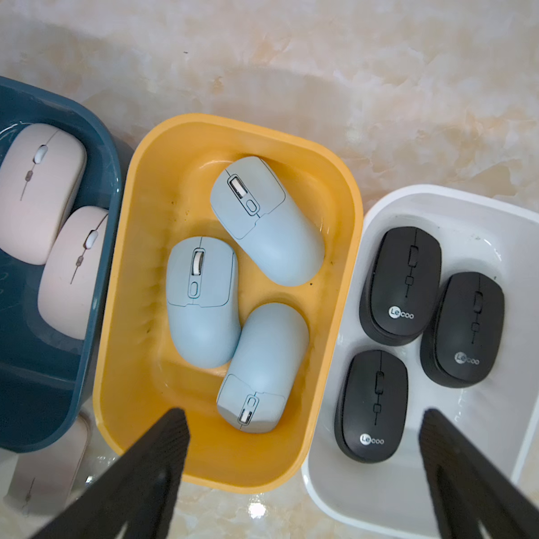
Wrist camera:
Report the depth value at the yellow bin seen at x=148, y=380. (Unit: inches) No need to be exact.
11
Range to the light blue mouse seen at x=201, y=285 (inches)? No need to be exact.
9
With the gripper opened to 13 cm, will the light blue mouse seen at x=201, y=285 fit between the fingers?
Yes.
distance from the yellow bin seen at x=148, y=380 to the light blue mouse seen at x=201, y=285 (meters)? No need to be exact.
0.11
